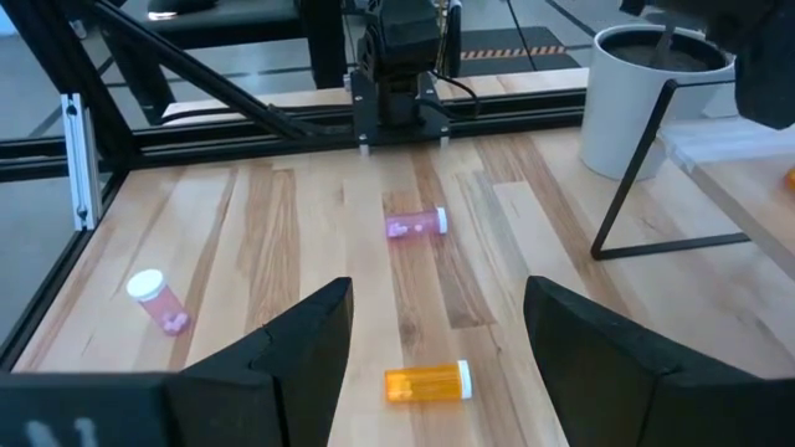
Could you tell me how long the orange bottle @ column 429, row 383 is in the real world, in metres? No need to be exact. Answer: Around 0.06 m long.
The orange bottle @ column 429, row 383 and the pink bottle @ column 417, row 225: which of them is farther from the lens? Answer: That would be the pink bottle.
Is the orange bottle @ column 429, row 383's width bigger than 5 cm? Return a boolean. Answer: false
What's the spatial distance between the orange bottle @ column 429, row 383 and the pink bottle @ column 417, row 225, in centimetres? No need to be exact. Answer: approx 17 cm
